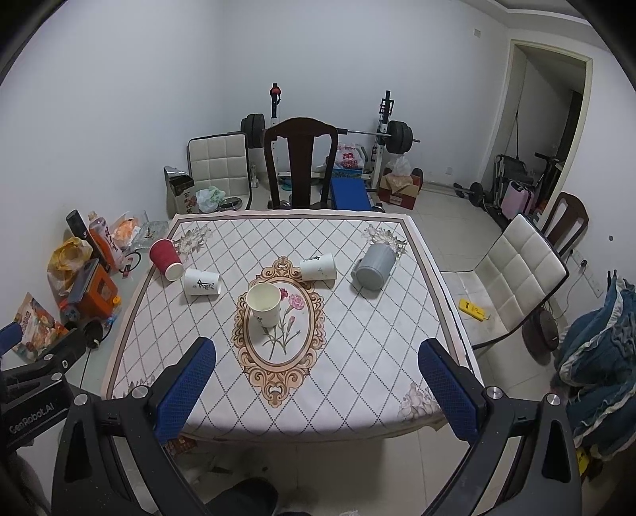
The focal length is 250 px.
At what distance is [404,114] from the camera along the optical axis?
6.576 ft

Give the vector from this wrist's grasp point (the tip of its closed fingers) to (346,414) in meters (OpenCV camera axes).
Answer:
(0.060, 0.249, 0.288)

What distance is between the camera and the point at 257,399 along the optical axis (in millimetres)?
430

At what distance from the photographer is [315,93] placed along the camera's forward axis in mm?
1836

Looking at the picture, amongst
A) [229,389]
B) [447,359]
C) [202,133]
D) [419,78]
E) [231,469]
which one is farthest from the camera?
[419,78]

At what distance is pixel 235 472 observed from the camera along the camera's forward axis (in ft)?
2.402

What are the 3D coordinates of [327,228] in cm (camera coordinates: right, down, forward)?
(3.9, -13.5, 80.7)

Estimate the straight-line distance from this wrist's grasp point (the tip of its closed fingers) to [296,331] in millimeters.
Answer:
431

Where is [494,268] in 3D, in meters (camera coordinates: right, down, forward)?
(0.875, -0.002, 0.966)

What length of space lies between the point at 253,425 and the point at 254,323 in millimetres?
238

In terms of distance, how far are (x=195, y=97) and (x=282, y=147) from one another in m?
1.116

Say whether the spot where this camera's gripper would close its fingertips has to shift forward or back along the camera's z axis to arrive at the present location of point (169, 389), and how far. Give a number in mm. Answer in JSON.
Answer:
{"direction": "back", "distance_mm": 56}

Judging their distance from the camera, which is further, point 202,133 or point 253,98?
point 253,98

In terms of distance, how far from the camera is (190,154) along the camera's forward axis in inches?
52.01

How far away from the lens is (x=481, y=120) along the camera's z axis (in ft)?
6.429

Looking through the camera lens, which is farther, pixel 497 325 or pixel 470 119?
pixel 470 119

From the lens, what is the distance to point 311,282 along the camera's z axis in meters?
0.647

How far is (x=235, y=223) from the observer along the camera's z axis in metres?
0.812

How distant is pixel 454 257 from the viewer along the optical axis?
1.821 meters

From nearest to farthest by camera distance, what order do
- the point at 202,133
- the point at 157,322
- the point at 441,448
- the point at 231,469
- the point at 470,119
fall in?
the point at 157,322, the point at 231,469, the point at 441,448, the point at 202,133, the point at 470,119

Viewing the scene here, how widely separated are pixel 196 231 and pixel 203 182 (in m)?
0.866

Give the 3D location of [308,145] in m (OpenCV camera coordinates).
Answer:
(-0.041, -0.703, 1.258)

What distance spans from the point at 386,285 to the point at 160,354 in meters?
0.611

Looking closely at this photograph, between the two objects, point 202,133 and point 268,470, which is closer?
point 268,470

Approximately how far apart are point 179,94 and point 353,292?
149.9cm

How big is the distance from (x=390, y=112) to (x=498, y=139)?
1.590m

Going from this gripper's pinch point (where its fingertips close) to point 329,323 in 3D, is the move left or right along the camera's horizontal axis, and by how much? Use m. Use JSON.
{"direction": "right", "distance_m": 0.030}
